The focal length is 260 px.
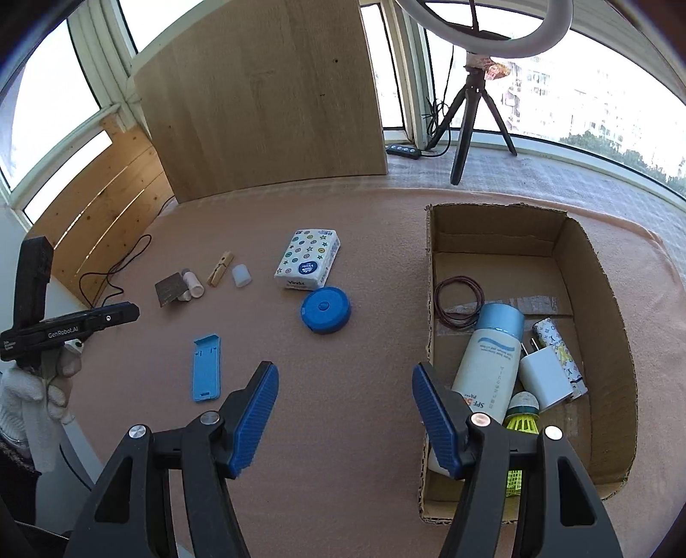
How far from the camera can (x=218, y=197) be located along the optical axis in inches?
20.42

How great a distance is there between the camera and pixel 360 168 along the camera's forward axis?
0.410 m

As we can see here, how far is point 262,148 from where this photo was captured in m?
0.423

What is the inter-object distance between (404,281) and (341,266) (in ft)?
0.247

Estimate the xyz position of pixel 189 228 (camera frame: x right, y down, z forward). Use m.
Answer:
(-0.323, -0.144, 0.471)

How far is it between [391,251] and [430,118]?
288mm

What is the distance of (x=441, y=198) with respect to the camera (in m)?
0.333

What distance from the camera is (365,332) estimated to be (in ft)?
0.819

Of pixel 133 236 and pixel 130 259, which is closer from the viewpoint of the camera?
pixel 130 259

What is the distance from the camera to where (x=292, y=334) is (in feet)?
0.877

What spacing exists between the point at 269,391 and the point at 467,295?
0.678 ft

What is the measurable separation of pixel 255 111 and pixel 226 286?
32.0 cm

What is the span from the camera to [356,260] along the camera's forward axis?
304mm

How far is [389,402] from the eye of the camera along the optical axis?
0.206 metres

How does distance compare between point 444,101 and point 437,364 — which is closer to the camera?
point 437,364

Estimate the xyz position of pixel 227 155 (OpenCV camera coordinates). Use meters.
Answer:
(-0.241, -0.292, 0.449)

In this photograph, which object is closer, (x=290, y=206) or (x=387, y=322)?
(x=387, y=322)

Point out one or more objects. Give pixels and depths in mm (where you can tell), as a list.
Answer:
- patterned lighter (558, 344): 175 mm
- blue holder (207, 369): 260 mm
- white charger plug (546, 378): 152 mm
- sunscreen bottle (489, 365): 169 mm
- cardboard box (600, 309)
- yellow shuttlecock (521, 423): 138 mm
